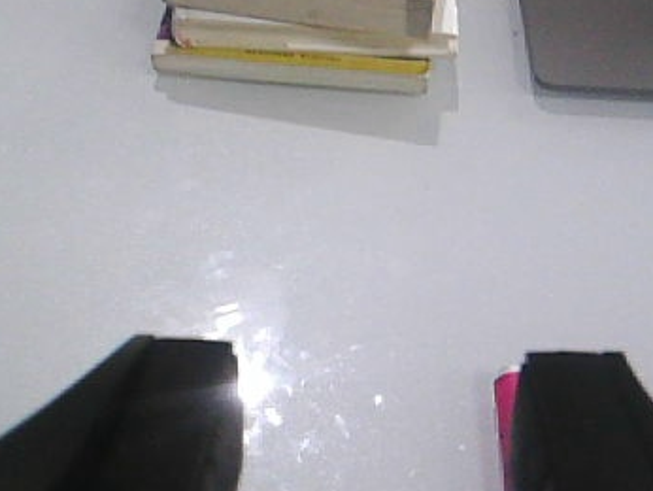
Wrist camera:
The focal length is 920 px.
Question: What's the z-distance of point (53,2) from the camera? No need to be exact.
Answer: ~22 inches

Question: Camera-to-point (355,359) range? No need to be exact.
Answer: ~16 inches

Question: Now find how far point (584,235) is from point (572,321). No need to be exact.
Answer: ~2 inches

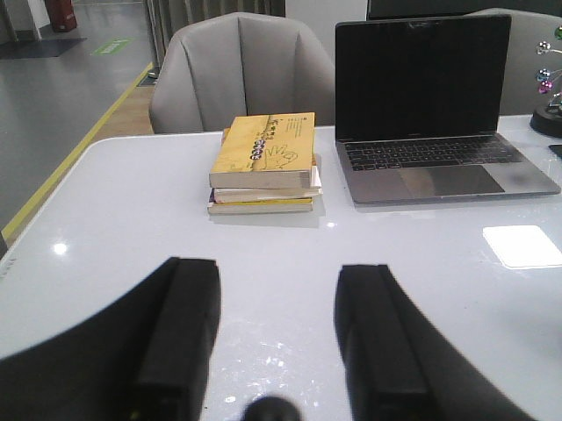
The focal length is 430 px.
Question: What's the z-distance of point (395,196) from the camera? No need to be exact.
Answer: ~25 inches

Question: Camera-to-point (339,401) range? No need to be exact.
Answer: ~15 inches

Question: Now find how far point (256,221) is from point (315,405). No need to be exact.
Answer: ~11 inches

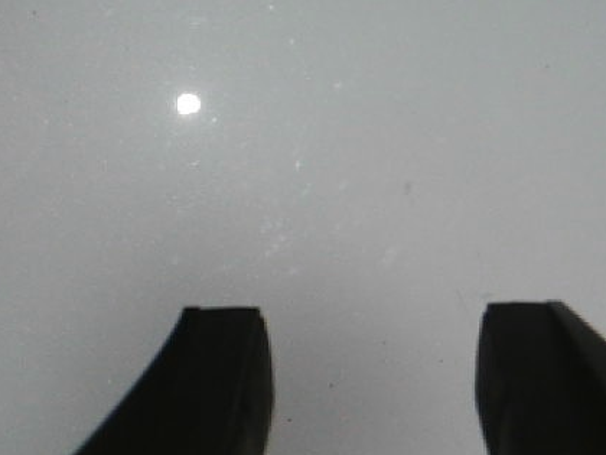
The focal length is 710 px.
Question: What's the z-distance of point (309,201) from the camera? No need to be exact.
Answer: ~13 inches

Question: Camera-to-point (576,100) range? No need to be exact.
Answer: ~14 inches

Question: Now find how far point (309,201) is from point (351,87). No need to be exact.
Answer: ~3 inches

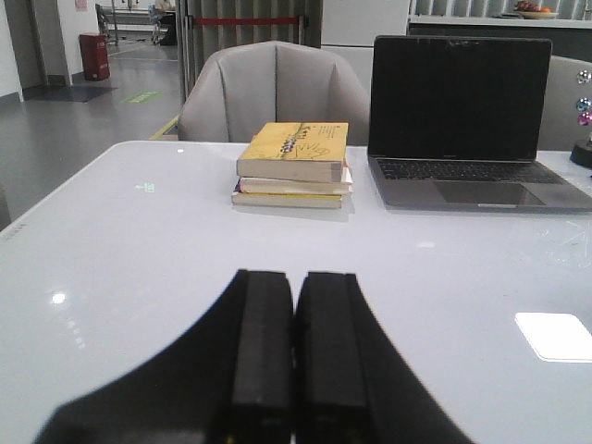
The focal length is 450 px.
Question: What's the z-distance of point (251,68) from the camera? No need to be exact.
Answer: ~45 inches

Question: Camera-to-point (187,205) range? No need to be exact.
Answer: ~25 inches

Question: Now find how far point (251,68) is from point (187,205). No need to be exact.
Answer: ~24 inches

